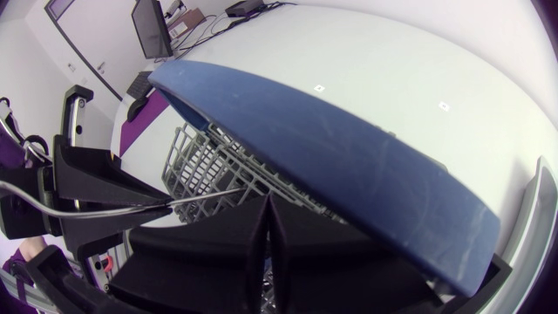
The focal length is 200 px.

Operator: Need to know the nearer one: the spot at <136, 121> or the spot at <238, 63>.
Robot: The spot at <238, 63> is closer.
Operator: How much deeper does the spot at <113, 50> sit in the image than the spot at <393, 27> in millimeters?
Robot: Something like 1263mm.
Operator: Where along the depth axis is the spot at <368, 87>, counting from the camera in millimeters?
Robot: The camera is 309mm from the spot at <368, 87>.
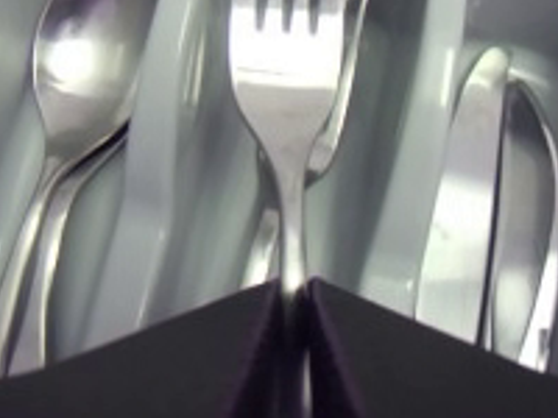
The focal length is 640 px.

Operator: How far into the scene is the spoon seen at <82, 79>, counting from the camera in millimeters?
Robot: Maybe 182mm.
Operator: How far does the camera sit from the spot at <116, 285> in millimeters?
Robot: Maybe 160mm.
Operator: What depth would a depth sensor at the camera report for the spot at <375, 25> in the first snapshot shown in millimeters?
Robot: Its depth is about 415mm.
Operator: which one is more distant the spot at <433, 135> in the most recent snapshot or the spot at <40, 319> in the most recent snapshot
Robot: The farther one is the spot at <40, 319> in the most recent snapshot.
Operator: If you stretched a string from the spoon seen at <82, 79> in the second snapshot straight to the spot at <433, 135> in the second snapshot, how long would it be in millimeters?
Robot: Just about 104mm.
